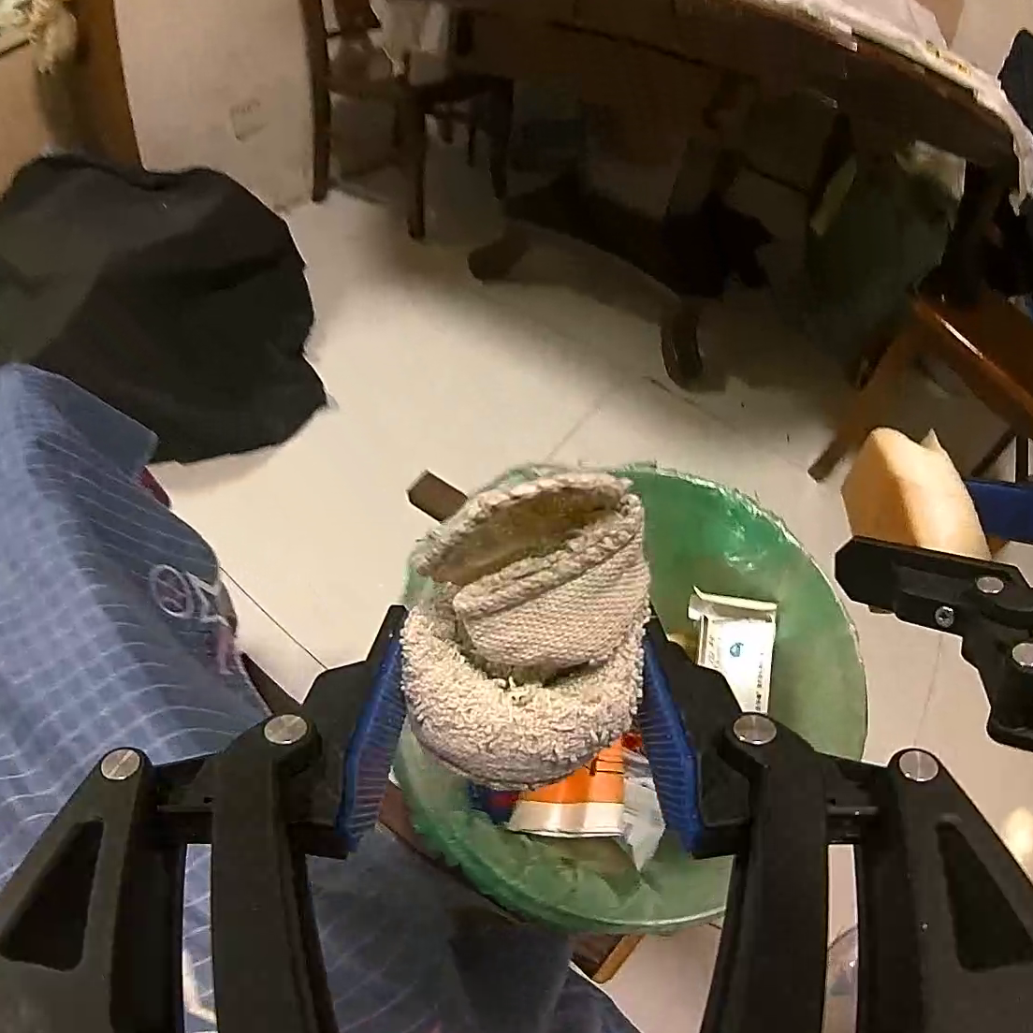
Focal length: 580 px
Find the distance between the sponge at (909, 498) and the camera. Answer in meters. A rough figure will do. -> 0.13
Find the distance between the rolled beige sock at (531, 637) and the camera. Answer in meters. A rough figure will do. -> 0.09
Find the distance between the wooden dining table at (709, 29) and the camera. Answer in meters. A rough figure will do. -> 0.41
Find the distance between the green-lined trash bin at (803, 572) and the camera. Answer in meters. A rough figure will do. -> 0.29
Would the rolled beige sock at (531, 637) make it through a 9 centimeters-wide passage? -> Yes.
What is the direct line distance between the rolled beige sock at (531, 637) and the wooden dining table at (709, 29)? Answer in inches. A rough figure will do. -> 23
